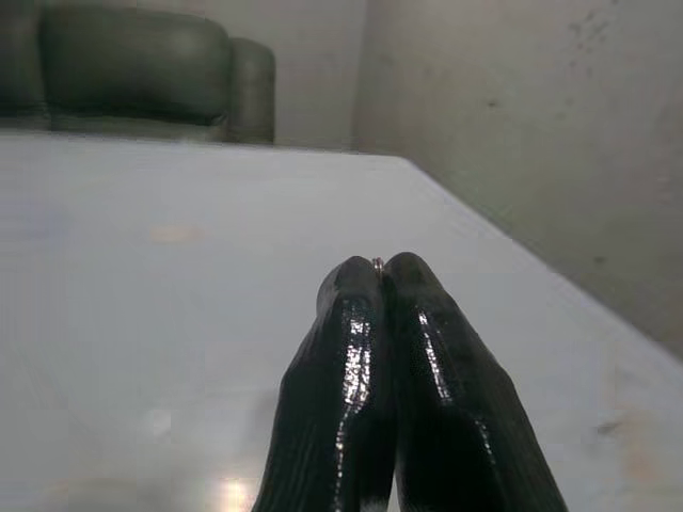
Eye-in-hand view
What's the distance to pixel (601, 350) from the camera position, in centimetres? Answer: Approximately 32.5cm.
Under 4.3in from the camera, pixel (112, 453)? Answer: No.
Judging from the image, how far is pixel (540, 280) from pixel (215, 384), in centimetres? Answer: Roughly 32.9cm in a straight line.
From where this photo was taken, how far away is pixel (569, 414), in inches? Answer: 10.1in.
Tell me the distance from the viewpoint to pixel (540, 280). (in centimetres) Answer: 42.9cm from the camera.
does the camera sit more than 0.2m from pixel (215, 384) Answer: Yes.
